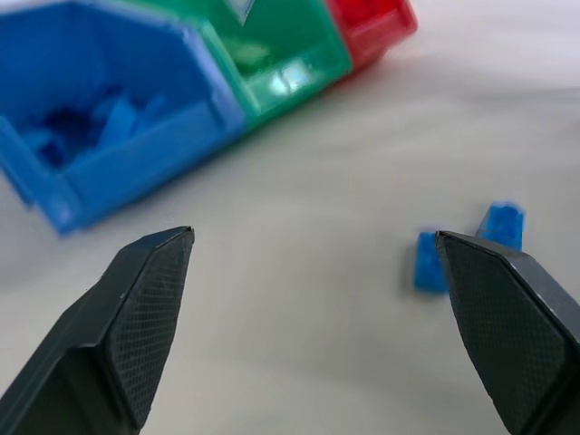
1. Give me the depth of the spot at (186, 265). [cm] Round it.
10
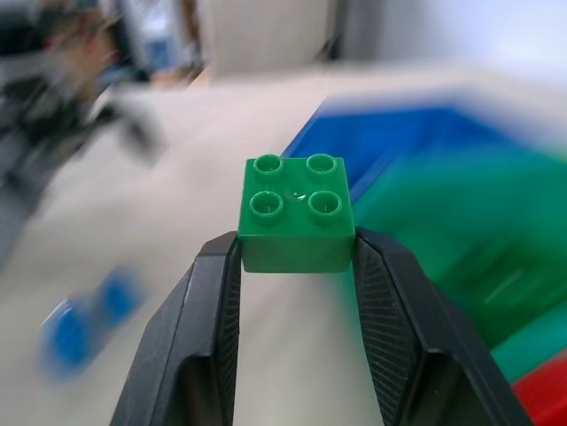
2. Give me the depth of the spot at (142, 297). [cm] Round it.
24
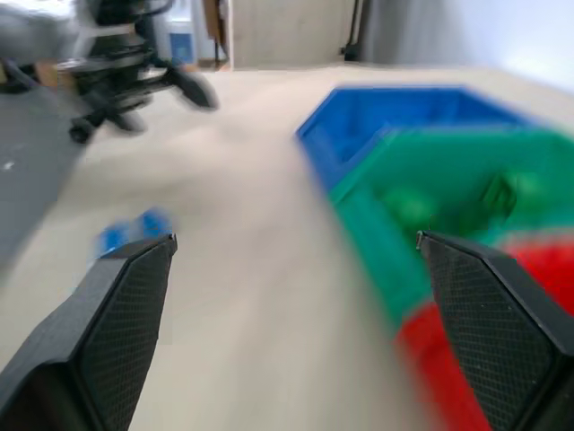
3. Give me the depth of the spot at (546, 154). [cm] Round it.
27
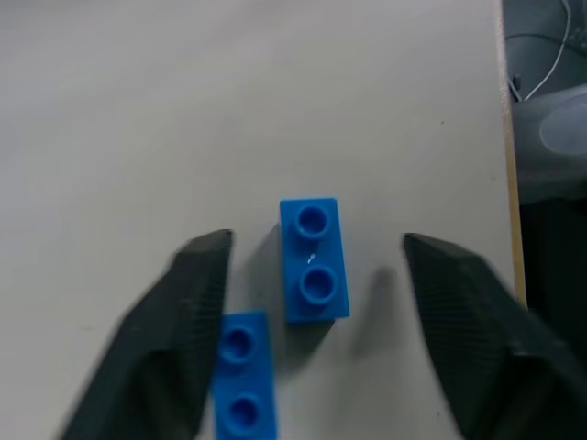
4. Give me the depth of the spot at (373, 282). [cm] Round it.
11
